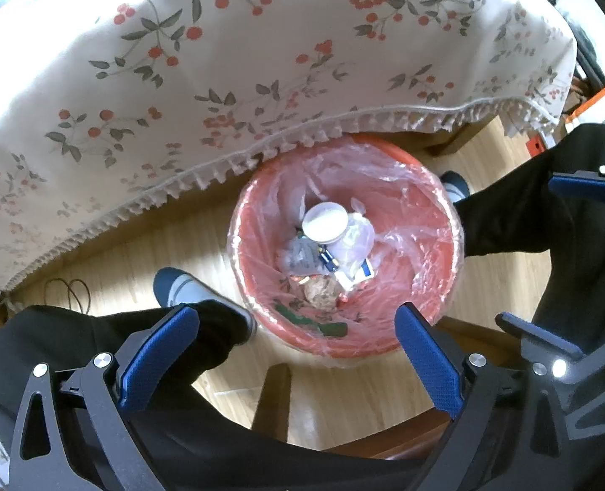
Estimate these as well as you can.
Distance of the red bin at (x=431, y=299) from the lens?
Approximately 318 millimeters
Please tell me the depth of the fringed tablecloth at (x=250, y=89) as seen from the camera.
Approximately 180 millimeters
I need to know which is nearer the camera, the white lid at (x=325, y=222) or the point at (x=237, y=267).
The point at (x=237, y=267)
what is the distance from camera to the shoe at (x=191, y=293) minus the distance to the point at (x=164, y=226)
Approximately -81 millimeters
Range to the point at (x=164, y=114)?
Approximately 166 millimeters
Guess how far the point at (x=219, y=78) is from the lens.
Approximately 155 millimeters
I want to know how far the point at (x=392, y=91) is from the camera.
Approximately 223 millimeters
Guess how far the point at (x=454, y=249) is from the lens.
Approximately 320 millimeters
